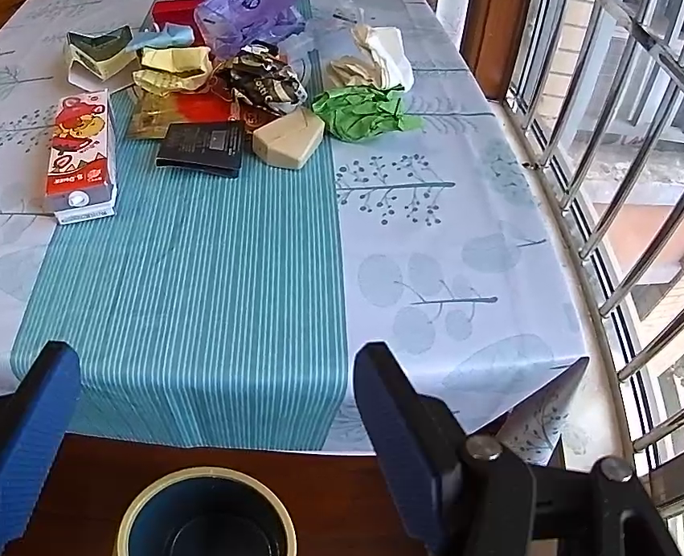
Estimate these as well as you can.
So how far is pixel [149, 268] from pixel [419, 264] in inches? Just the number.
8.0
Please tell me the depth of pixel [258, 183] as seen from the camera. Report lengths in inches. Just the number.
16.0
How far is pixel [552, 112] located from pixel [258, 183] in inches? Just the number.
34.7
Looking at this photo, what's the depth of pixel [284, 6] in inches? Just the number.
19.3
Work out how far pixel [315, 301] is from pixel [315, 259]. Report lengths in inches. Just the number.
1.5
